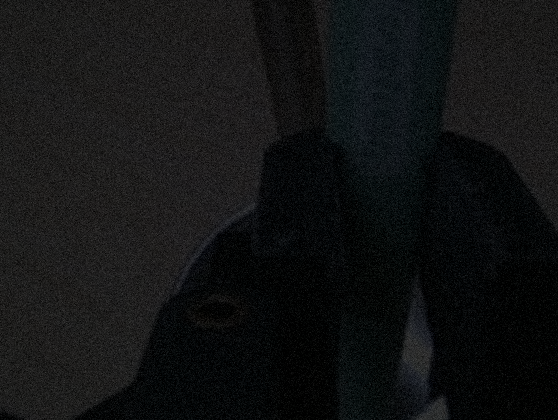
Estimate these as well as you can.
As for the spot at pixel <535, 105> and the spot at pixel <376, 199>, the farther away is the spot at pixel <535, 105>.
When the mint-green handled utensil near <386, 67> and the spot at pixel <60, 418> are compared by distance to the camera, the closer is the mint-green handled utensil near <386, 67>.
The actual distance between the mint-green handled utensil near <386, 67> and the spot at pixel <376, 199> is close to 1.7 centimetres.
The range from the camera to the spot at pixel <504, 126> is 37.4 centimetres.
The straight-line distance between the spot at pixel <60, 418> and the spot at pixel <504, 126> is 24.3 centimetres.
